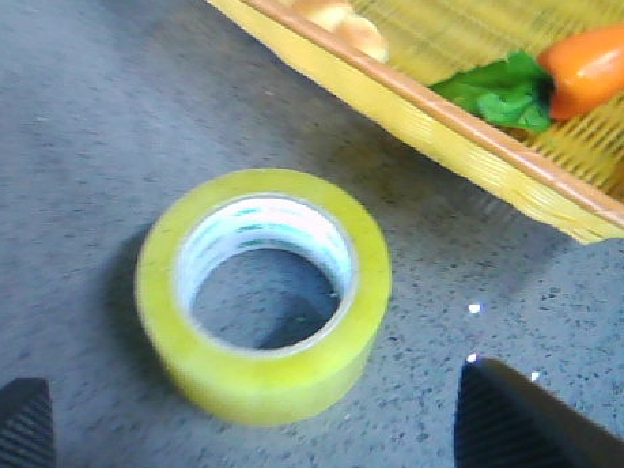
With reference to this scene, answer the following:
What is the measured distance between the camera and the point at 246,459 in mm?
294

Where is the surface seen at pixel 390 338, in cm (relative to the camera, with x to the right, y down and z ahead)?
(3.8, 5.0, 32.5)

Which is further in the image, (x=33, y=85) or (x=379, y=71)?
(x=33, y=85)

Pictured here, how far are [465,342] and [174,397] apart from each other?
0.14 metres

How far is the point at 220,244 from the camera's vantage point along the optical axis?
1.083 feet

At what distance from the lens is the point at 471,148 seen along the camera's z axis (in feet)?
1.01

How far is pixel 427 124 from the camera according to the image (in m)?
0.32

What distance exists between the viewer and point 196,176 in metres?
0.37

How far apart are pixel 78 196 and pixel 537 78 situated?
9.97 inches

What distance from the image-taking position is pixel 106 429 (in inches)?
11.73

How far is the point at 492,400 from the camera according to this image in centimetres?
9.7

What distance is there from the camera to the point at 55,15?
439mm

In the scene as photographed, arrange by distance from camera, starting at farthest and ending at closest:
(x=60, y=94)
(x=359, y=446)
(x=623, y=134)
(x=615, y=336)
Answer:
(x=60, y=94)
(x=623, y=134)
(x=615, y=336)
(x=359, y=446)

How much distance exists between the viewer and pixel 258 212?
1.052 ft

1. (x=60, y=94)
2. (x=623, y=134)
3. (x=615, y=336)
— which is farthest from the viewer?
(x=60, y=94)

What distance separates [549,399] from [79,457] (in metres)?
0.25

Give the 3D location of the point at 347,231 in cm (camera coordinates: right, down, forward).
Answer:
(1.6, -0.1, 30.1)

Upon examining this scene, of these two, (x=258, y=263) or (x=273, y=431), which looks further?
(x=258, y=263)

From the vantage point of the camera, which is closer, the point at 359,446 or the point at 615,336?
the point at 359,446

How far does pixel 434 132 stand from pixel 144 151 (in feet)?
0.54

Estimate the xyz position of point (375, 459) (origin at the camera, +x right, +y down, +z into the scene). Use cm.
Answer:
(2.8, 9.9, 29.6)

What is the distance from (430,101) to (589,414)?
6.17 inches

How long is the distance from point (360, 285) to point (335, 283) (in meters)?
0.05
